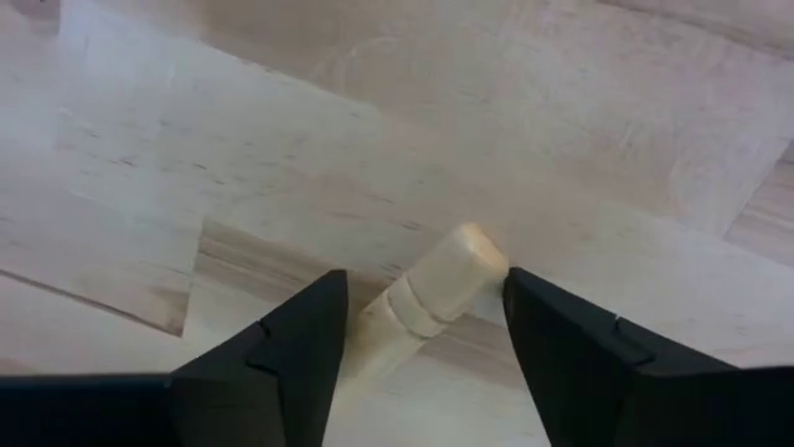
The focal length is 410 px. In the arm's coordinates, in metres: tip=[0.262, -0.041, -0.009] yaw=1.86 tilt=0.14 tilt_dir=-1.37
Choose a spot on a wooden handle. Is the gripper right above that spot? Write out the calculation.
Wooden handle: at (428, 297)
Where the gripper would land: (434, 289)
Gap right in the picture: about 0.000 m
Gap up in the picture: about 0.002 m
Picture right, in the arm's axes = (cos(yaw), sin(yaw)) = (cos(1.86), sin(1.86)) = (-0.285, 0.958)
Picture up, in the arm's axes = (-sin(yaw), cos(yaw)) = (-0.958, -0.285)
Move = gap right * picture right + gap up * picture up = 0.000 * (-0.285, 0.958) + 0.002 * (-0.958, -0.285) = (-0.002, -0.001) m
Target = tip + move = (0.262, -0.041) + (-0.002, -0.001) = (0.260, -0.042) m
Distance to move = sqrt((-0.002)^2 + (-0.001)^2) = 0.002 m
Lined up (within 0.02 m)? 0.002 < 0.02, so yes
